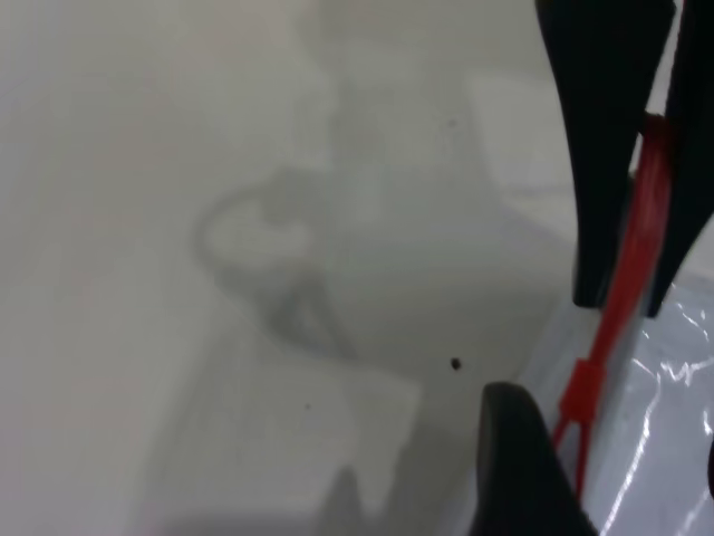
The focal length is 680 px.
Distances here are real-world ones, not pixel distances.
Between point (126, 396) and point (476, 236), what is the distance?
15.7cm

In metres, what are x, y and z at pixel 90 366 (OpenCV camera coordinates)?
(-0.103, 0.034, 0.259)

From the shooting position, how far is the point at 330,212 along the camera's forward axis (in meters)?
0.29

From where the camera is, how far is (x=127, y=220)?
0.28m

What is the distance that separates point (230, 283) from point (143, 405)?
57mm

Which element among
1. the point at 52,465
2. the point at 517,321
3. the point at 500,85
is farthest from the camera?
the point at 500,85

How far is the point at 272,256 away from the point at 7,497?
0.13 m

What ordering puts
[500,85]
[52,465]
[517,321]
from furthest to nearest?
[500,85] → [517,321] → [52,465]

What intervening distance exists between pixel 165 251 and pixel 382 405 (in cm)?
10.7

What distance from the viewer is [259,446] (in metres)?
0.25

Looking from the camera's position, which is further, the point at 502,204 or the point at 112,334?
the point at 502,204

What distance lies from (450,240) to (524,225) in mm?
36

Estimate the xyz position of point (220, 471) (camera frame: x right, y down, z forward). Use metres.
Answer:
(-0.052, 0.071, 0.249)

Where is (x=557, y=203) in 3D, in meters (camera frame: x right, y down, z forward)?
(0.087, -0.033, 0.311)

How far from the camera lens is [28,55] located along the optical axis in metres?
0.31

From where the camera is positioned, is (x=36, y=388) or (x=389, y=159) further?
(x=389, y=159)

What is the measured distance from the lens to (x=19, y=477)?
24.1cm

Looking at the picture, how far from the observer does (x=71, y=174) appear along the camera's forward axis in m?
0.29

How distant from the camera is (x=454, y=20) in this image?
1.128ft

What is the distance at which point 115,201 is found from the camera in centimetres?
28.5

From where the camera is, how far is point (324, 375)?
10.52 inches
